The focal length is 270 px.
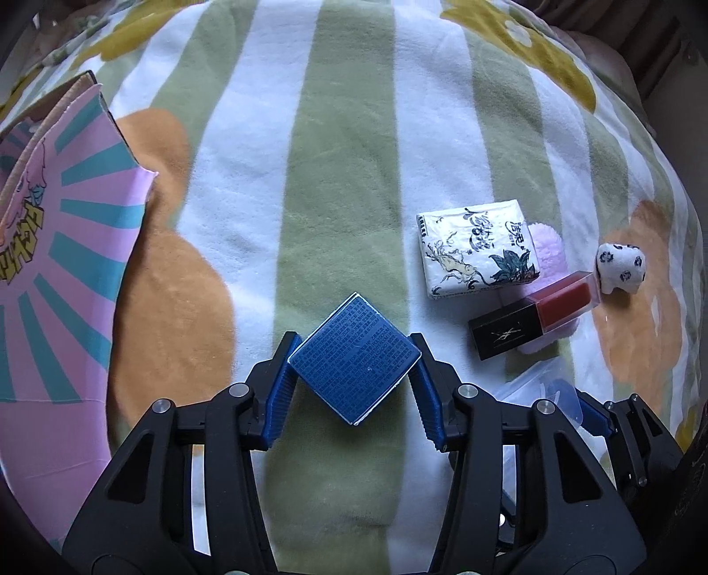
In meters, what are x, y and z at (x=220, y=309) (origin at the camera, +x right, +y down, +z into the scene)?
(-0.069, 0.012, 0.126)

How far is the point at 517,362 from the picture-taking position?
0.426ft

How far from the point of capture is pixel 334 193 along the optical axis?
0.14m

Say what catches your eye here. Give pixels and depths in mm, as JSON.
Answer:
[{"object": "small blue box", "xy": [354, 359], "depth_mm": 95}, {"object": "striped fleece blanket", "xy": [345, 146], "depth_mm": 141}]

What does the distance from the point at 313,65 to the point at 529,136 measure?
164 mm

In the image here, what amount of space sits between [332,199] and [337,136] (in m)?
0.04

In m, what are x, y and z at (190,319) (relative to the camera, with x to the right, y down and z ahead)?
(-0.089, 0.018, 0.125)

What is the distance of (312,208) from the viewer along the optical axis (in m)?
0.14

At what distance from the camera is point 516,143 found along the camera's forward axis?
144 mm

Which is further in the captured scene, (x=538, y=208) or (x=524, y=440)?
(x=538, y=208)

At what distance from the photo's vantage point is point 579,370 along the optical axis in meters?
0.13

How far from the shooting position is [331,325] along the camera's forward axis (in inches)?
3.93

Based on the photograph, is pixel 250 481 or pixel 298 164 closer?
pixel 250 481

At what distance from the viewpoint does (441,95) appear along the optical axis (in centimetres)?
14.8

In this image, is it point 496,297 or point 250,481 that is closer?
point 250,481

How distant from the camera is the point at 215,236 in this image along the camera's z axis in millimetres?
132

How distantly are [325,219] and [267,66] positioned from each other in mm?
137

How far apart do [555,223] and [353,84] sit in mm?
161
